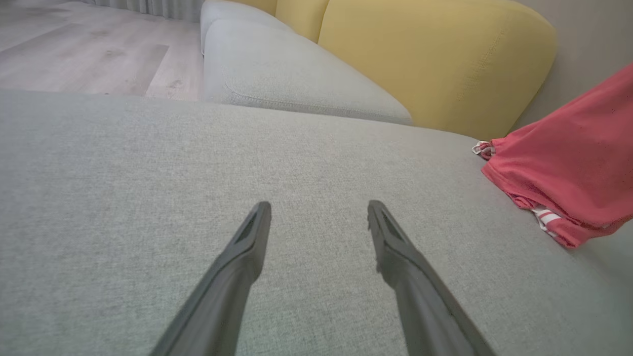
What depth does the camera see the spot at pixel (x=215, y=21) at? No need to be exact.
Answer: Roughly 124 cm from the viewpoint.
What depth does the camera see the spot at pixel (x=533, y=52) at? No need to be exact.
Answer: Roughly 62 cm from the viewpoint.
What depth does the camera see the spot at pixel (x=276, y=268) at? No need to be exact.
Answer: Roughly 15 cm from the viewpoint.
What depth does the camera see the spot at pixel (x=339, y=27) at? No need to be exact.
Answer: Roughly 126 cm from the viewpoint.
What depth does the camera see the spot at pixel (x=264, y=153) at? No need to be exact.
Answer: Roughly 25 cm from the viewpoint.
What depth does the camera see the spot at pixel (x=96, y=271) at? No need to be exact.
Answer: Roughly 13 cm from the viewpoint.
